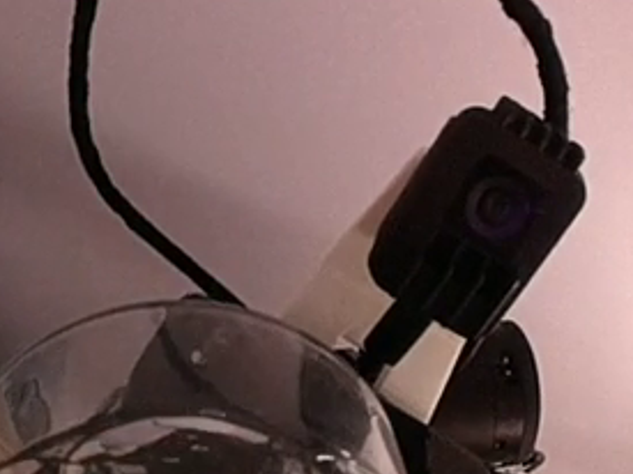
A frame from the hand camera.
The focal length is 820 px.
> For my depth test, please say which of the point at (521, 369) and the point at (542, 360) is the farther object.
point at (542, 360)
> If I'm looking through this camera, how far away is the point at (583, 67)? [centimeters]
65.9
> How far is the point at (104, 215) from where the picture was taken? [centimeters]
67.7
> Estimate depth: the point at (431, 215). [centimeters]
18.3
> depth from camera for the point at (254, 277)
[centimeters]
70.4
